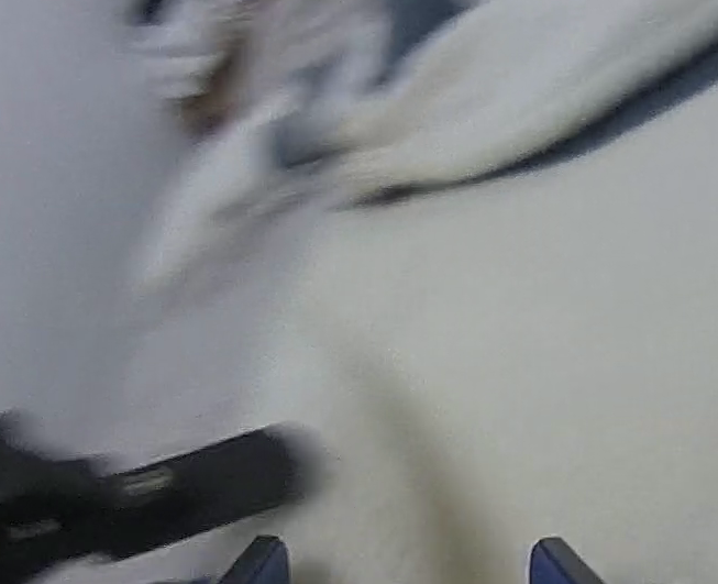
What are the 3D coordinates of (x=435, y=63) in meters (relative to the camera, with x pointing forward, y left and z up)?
(0.389, -0.037, 0.113)

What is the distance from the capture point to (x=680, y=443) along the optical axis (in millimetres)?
193

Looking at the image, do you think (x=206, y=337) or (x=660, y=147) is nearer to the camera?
(x=660, y=147)

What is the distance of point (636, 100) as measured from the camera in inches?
11.85

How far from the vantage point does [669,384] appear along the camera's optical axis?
20.8cm

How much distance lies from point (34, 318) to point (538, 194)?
2.973 ft

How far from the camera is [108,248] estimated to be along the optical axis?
1.158 m

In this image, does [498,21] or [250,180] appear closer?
[498,21]

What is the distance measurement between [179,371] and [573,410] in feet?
1.217

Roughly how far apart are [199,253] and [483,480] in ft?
1.476

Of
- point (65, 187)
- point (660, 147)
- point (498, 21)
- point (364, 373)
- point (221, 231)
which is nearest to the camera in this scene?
point (660, 147)

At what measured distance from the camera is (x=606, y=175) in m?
0.289

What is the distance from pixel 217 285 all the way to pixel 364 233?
0.220 meters

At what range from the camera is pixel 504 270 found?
304mm

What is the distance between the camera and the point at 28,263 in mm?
1076

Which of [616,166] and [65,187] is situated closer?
[616,166]

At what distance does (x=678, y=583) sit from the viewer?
169 millimetres

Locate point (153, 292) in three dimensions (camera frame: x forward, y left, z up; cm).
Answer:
(72.5, 18.7, 0.2)

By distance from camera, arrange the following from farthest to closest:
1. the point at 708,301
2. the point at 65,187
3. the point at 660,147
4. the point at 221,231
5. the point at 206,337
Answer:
1. the point at 65,187
2. the point at 221,231
3. the point at 206,337
4. the point at 660,147
5. the point at 708,301

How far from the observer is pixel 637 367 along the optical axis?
22.1 centimetres

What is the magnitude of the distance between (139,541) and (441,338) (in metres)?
0.169

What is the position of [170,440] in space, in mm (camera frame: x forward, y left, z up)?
(492, 118, -91)

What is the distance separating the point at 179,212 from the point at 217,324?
235 mm
